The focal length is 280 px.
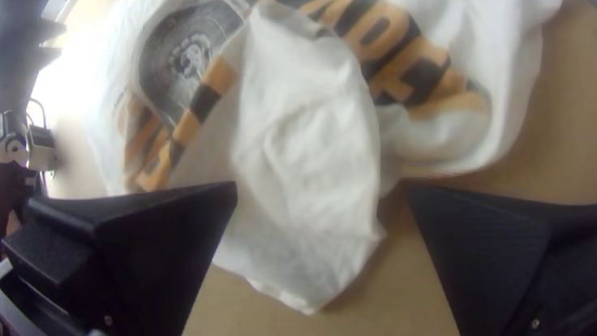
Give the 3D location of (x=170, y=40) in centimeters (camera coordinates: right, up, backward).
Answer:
(-16.0, 14.7, -28.8)

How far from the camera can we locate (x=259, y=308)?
0.836 feet

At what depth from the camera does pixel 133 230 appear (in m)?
0.055

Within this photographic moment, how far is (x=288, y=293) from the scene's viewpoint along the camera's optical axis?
21.7 cm

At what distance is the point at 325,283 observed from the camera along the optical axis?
21.5 cm

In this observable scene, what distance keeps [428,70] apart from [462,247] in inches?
6.56

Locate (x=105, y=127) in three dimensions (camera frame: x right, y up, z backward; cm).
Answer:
(-27.8, 4.3, -32.6)

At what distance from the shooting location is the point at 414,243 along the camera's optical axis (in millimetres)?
217

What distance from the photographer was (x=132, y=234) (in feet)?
0.179

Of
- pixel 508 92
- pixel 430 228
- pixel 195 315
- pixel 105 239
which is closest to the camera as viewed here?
pixel 105 239

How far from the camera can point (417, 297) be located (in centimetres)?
21.4

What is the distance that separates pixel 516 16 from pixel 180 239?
280 mm

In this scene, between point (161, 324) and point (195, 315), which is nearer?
point (161, 324)

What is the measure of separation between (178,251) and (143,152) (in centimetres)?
25.7

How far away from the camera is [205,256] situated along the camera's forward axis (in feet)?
0.296

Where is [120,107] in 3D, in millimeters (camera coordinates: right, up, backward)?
(-244, 69, -316)

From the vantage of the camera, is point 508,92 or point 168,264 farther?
point 508,92

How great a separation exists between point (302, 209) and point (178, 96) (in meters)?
0.203

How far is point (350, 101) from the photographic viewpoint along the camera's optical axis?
5.54 inches

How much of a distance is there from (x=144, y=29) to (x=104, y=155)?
18.1cm

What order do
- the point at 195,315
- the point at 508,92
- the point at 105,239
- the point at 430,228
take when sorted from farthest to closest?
the point at 195,315 > the point at 508,92 > the point at 430,228 > the point at 105,239

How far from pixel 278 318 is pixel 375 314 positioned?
0.303 ft
